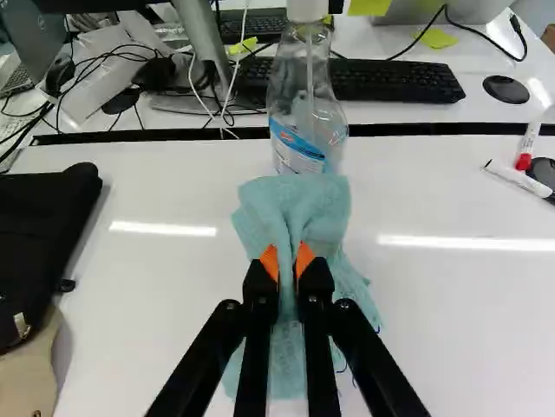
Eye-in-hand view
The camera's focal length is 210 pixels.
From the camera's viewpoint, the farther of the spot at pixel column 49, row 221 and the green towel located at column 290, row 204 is the spot at pixel column 49, row 221.
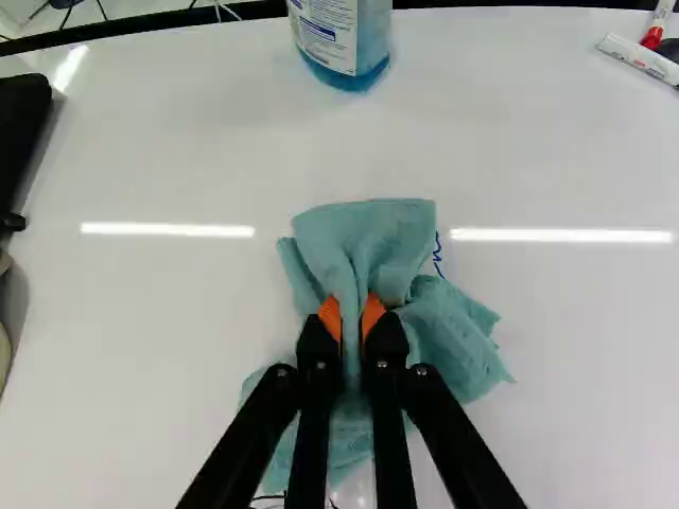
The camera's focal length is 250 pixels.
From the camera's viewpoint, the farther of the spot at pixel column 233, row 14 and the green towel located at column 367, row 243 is the spot at pixel column 233, row 14.
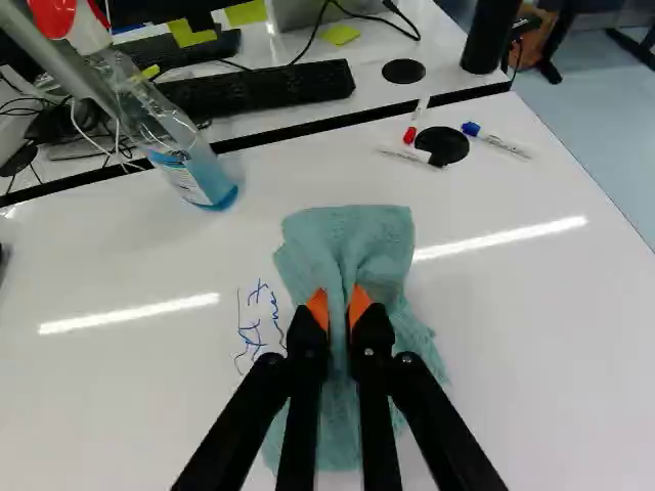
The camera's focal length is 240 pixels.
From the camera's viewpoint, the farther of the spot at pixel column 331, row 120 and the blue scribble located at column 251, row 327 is the spot at pixel column 331, row 120.
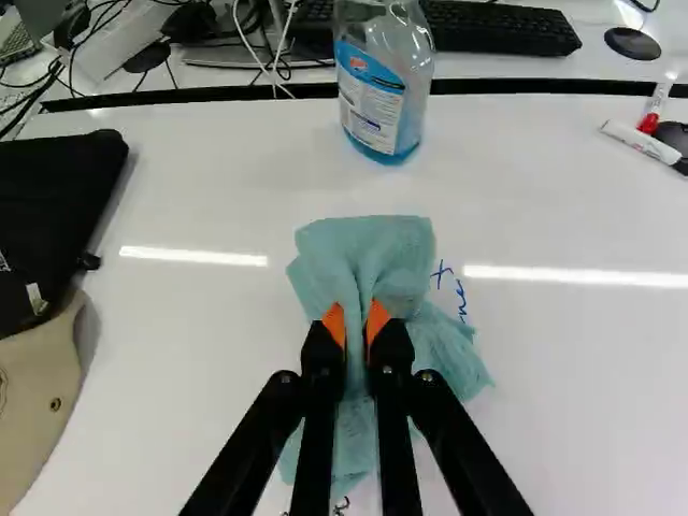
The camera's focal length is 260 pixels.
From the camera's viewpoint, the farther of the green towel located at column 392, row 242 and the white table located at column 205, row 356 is the white table.
